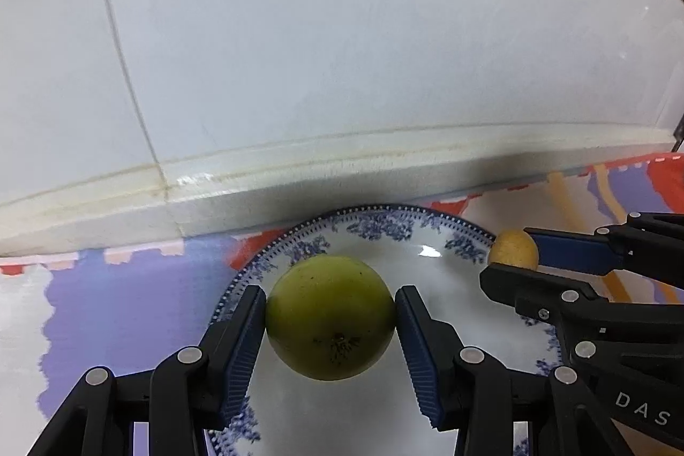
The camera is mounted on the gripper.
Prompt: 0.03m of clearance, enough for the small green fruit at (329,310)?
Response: no

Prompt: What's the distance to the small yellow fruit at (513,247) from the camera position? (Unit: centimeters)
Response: The camera is 13.3cm from the small yellow fruit at (513,247).

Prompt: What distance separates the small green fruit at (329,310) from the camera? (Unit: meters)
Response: 0.099m or so.

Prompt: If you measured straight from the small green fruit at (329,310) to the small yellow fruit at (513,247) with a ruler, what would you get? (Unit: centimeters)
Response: Approximately 9.2cm.

